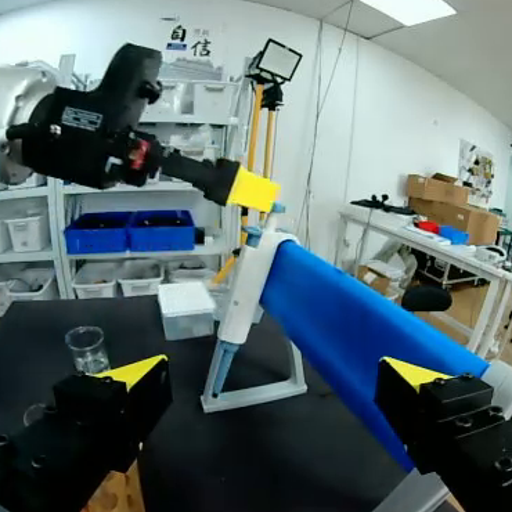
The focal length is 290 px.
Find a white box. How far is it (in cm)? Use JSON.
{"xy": [184, 302], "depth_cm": 56.0}
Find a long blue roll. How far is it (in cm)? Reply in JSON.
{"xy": [335, 318], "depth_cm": 19.0}
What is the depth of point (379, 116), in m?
2.680
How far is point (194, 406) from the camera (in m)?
0.383
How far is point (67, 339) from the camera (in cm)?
35.5
